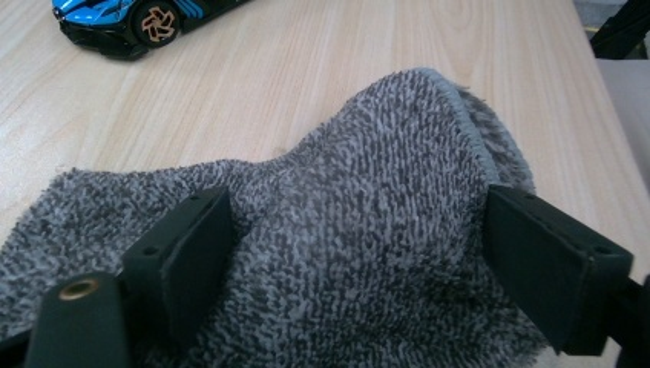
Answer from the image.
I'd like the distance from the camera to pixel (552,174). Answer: It's about 13.8 cm away.
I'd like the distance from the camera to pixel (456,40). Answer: It's about 17.9 cm away.
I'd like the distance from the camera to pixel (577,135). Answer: It's about 15.0 cm away.
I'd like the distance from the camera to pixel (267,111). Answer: It's about 14.8 cm away.
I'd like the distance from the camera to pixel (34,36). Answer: It's about 16.6 cm away.
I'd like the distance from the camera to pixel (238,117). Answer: It's about 14.5 cm away.
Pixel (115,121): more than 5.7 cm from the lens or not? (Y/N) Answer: Y
